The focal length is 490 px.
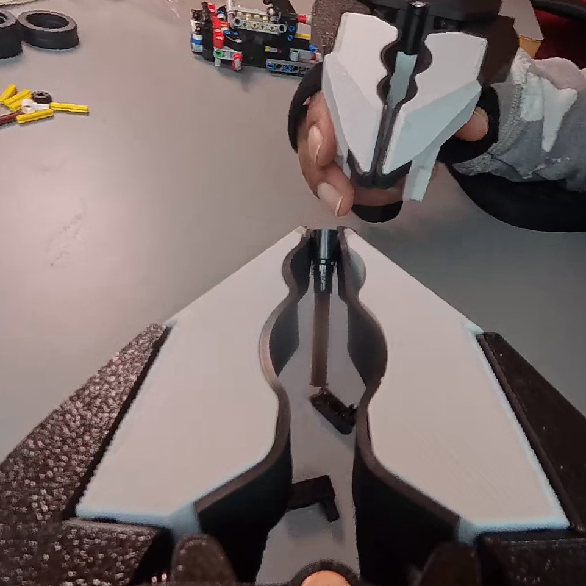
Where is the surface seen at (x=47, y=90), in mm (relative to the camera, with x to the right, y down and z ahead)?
(-174, -147, 365)

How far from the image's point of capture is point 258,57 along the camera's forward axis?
45.7cm

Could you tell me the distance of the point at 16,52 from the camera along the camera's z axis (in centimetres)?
38.8

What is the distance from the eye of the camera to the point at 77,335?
0.230 metres

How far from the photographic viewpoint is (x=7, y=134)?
0.321m

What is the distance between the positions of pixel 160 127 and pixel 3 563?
0.340 meters

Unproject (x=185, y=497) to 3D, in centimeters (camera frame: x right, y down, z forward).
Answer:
(-1.4, 2.7, 6.7)

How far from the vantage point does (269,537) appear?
7.27 inches

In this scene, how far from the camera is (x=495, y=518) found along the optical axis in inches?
2.47

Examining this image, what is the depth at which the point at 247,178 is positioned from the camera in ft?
1.104

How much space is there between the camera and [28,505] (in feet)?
0.222

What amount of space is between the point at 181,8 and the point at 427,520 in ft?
1.848

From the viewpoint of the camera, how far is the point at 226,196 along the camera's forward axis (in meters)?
0.319

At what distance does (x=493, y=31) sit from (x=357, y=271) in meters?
0.163

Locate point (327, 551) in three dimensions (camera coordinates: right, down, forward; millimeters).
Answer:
(14, 96, 184)
